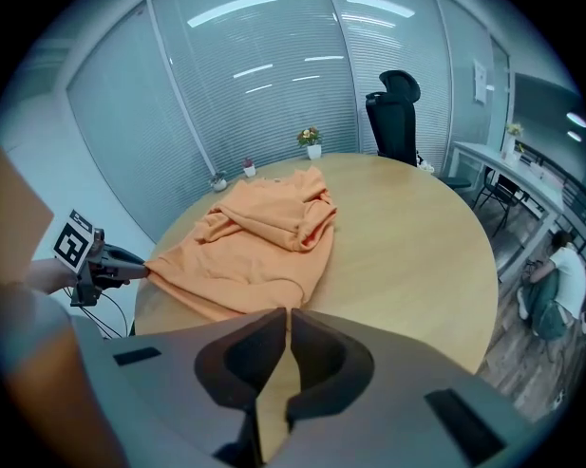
Straight-line distance, the surface at (368, 235) to the surface at (301, 118)?
[1] 389.7 cm
[2] 151.9 cm
[3] 243.3 cm
[4] 94.8 cm
[4]
In this picture, how far from the camera is the surface at (368, 235)?
[1] 23.3 cm
[2] 38.5 cm
[1]
Distance, the surface at (219, 301) to the surface at (408, 304)?
[1] 25.2 cm
[2] 37.0 cm
[1]
How far from the camera would you say the surface at (400, 156) is?
[1] 63.1 cm
[2] 96.9 cm
[1]
So how far away from us is the surface at (301, 118) in this picture?
[1] 31.4 cm
[2] 79.3 cm
[3] 49.9 cm
[2]
For this image, is the surface at (373, 251) less than 30 cm away from the camera?
[1] Yes
[2] No
[1]
